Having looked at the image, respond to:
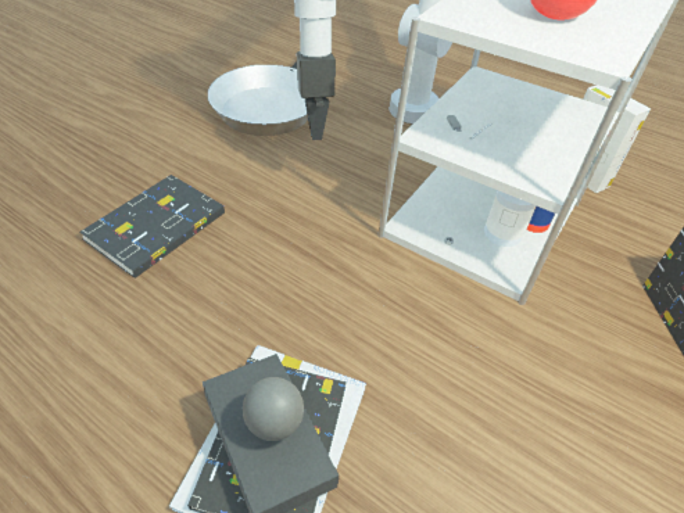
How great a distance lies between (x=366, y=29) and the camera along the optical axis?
1.482 meters

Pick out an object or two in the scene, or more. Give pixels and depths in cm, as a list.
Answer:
- box (264,462): 59.4 cm
- ball (272,409): 56.9 cm
- book (151,225): 88.8 cm
- pan (260,100): 119.8 cm

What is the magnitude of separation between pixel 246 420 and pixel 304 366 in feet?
0.529

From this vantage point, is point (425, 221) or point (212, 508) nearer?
point (212, 508)

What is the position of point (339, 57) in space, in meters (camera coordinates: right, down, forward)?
(-0.008, -0.496, 1.364)

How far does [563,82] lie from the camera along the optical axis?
4.374 ft

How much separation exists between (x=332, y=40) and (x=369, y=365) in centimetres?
97.8

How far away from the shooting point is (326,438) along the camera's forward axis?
654 millimetres

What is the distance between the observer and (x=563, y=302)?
857mm

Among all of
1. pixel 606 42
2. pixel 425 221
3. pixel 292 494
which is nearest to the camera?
pixel 292 494

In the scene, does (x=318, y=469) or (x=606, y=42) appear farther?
(x=606, y=42)

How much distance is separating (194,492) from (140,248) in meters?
0.400

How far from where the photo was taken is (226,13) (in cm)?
151.4

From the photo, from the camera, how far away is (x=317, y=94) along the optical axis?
0.841m

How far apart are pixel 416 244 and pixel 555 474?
380 mm

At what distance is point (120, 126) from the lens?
1.105 m

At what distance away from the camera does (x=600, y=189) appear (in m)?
1.043

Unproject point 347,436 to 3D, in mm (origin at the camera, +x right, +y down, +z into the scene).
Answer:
(6, 219, 683)
